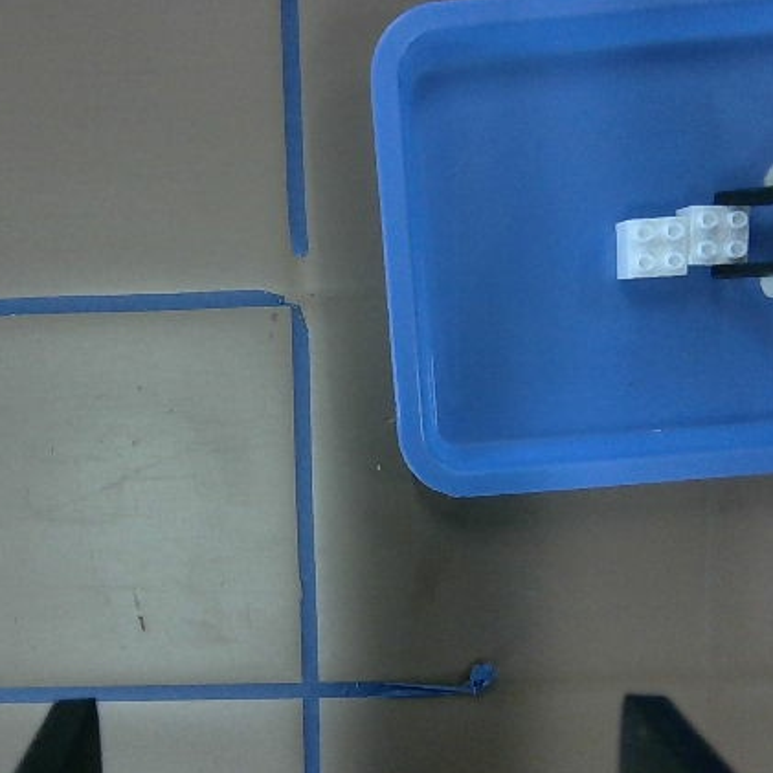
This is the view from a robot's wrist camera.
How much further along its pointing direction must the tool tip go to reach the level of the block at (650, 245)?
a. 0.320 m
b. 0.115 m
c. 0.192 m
a. 0.320 m
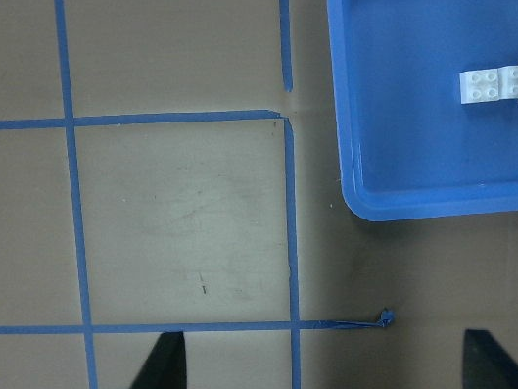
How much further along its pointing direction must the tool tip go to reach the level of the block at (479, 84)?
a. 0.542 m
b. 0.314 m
b. 0.314 m
